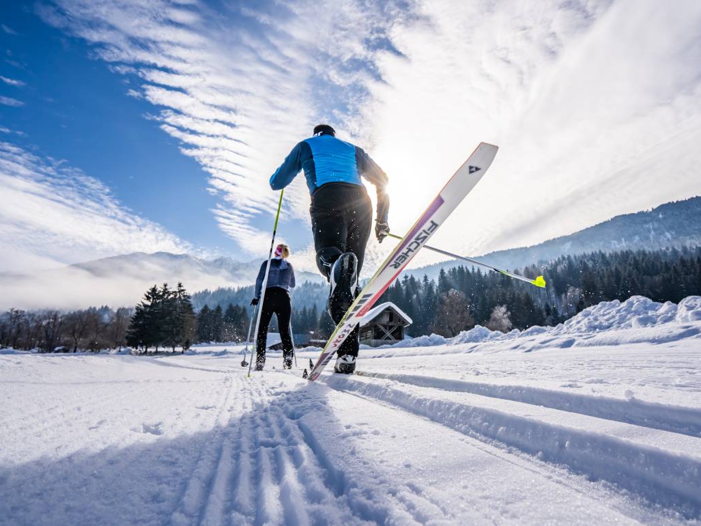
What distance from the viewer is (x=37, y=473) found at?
0.94m

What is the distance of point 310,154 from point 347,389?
2525 millimetres

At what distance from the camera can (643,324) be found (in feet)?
27.5

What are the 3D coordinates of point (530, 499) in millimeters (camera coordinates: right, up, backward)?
(434, -568, -775)

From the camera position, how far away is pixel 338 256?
336 cm

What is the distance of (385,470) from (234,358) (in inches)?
908

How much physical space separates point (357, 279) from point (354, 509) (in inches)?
109

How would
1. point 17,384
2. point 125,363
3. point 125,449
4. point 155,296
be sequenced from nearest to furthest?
point 125,449, point 17,384, point 125,363, point 155,296

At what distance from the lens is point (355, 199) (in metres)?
3.54

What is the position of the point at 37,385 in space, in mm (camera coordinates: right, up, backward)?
(-1977, -779, -2253)

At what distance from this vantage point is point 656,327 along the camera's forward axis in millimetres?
5462

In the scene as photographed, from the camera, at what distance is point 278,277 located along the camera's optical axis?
20.7ft

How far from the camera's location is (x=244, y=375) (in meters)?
4.29

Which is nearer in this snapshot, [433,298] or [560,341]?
[560,341]

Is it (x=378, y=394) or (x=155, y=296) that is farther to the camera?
(x=155, y=296)

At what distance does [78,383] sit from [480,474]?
2836mm

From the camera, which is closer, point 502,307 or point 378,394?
point 378,394

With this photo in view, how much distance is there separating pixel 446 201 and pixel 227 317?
259 ft

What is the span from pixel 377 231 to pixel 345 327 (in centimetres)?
149

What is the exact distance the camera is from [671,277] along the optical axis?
56202mm

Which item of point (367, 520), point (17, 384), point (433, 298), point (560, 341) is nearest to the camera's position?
point (367, 520)

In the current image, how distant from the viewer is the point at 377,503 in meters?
0.80

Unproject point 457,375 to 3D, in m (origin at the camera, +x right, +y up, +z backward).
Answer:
(0.90, -0.93, -2.73)
